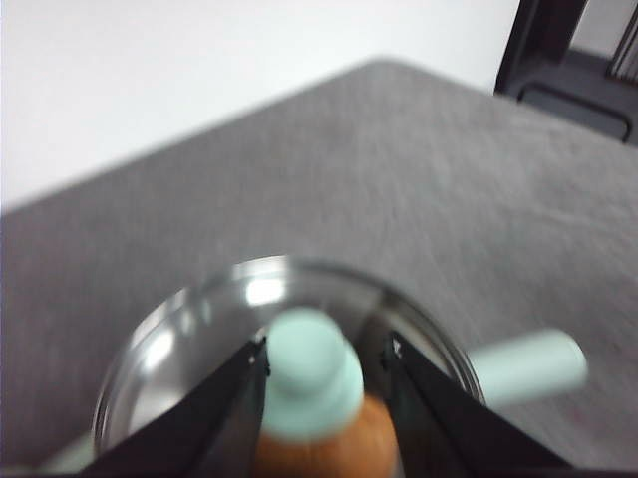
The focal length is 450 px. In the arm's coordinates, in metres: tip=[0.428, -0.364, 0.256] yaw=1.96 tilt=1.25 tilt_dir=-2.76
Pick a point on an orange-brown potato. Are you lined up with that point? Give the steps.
Orange-brown potato: at (325, 447)
Where the gripper would land if it went straight down: (325, 474)
Error right in the image ≈ 0.000 m
Error up in the image ≈ 0.009 m
Image right, in the arm's axes = (cos(yaw), sin(yaw)) = (cos(1.96), sin(1.96)) = (-0.379, 0.925)
Image up, in the arm's axes = (-sin(yaw), cos(yaw)) = (-0.925, -0.379)
Move = error right * image right + error up * image up = 0.000 * (-0.379, 0.925) + 0.009 * (-0.925, -0.379) = (-0.008, -0.003) m
New position = tip + move = (0.428, -0.364) + (-0.008, -0.003) = (0.420, -0.367) m
Distance to move = sqrt((-0.008)^2 + (-0.003)^2) = 0.009 m
Lined up (within 0.02 m)? 0.009 < 0.02, so yes
